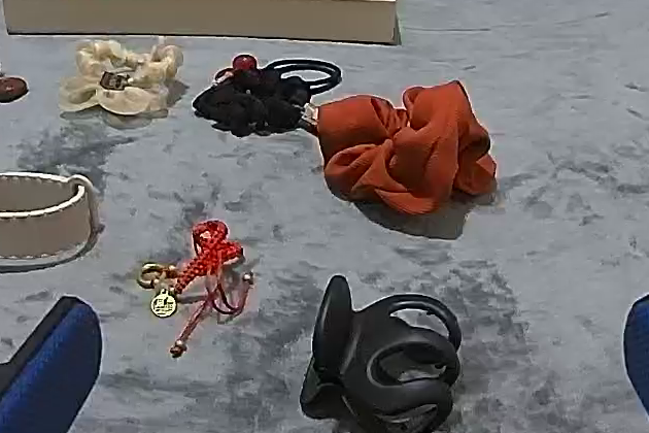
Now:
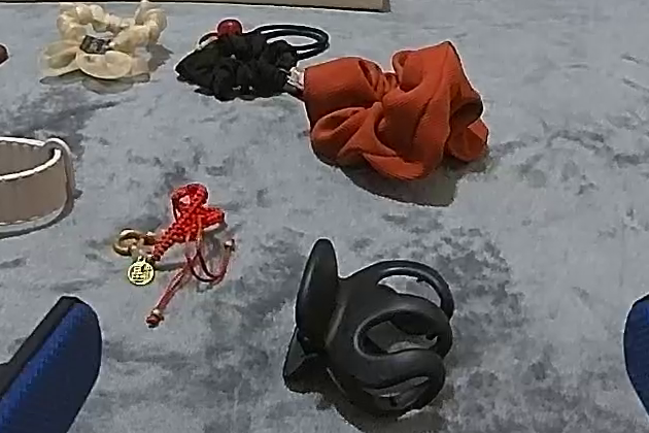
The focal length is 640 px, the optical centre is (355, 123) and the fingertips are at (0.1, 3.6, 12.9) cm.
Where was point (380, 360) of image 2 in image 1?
[392, 389]
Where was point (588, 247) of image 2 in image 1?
[592, 276]
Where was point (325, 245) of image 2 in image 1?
[339, 281]
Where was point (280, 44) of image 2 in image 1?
[294, 80]
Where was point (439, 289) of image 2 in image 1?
[448, 321]
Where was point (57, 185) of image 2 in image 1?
[81, 220]
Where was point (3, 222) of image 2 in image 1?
[29, 255]
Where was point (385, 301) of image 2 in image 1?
[397, 333]
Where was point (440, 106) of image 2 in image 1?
[449, 144]
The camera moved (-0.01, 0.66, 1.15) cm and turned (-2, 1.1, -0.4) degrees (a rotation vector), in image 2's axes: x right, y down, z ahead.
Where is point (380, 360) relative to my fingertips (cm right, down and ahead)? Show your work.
In image 1: (392, 389)
Lens distortion: too large to triangulate
Depth ≈ 16.5 cm
Right of the camera ≈ 0.7 cm
Down from the camera ≈ 6.4 cm
From the fingertips = (right, down, depth) - fingertips = (0.7, 6.4, 16.5) - (0.1, 3.6, 12.9) = (0.6, 2.8, 3.6) cm
Between the fingers? no
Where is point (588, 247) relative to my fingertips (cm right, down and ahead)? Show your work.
In image 1: (592, 276)
Lens distortion: too large to triangulate
Depth ≈ 25.7 cm
Right of the camera ≈ 10.0 cm
Down from the camera ≈ 5.3 cm
From the fingertips = (right, down, depth) - fingertips = (10.0, 5.3, 25.7) - (0.1, 3.6, 12.9) = (9.9, 1.7, 12.8) cm
Between the fingers? no
